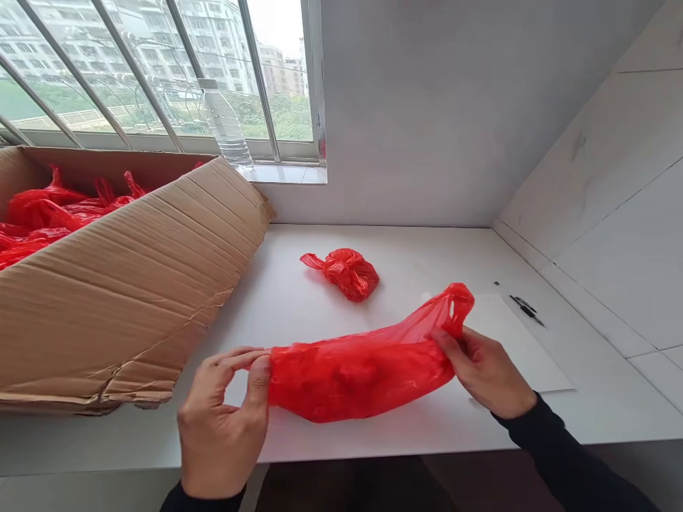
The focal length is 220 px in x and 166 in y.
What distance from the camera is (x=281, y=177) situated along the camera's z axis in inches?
28.25

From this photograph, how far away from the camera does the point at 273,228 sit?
63.1cm

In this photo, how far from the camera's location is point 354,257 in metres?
0.480

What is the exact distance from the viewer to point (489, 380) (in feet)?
0.687

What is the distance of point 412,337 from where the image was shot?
27.6 cm

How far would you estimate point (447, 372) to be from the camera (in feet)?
0.816

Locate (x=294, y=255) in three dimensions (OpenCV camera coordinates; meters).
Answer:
(-0.115, -0.001, 0.569)

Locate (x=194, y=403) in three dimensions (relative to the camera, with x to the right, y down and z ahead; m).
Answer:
(-0.121, 0.162, 0.195)

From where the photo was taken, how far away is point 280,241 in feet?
1.969

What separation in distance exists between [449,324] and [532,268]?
1.474 feet

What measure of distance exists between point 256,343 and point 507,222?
787mm

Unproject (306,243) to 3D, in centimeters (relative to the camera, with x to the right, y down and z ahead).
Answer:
(-9.2, -4.4, 60.1)

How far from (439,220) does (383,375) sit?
1.841 ft

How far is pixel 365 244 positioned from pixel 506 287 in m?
0.356

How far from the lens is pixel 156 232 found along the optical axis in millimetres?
314

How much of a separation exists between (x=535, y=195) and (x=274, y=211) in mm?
670

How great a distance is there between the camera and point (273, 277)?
0.538 m

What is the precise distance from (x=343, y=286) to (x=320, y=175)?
1.392 ft
